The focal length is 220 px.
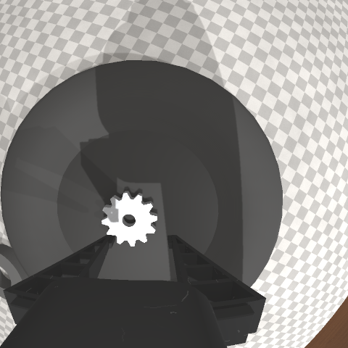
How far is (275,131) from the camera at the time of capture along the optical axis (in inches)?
7.23

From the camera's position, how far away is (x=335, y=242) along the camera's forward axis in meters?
0.203

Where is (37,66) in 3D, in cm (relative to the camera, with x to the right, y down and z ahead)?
(-12.7, -10.3, 16.3)

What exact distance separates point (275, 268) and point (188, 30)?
0.812ft

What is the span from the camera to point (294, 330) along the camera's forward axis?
0.715 feet

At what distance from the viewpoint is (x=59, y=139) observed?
0.537 ft

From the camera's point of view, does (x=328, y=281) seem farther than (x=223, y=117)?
Yes

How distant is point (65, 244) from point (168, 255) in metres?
0.096

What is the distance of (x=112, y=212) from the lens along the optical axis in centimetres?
17.1

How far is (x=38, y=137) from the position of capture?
156mm

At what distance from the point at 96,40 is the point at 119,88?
61 millimetres

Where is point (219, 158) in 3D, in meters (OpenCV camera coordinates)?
(0.037, -0.012, 0.175)

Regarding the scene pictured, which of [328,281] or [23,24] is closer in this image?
[23,24]

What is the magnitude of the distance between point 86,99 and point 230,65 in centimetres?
12.6

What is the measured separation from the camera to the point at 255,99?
0.588 feet

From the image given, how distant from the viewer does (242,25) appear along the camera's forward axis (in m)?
0.170
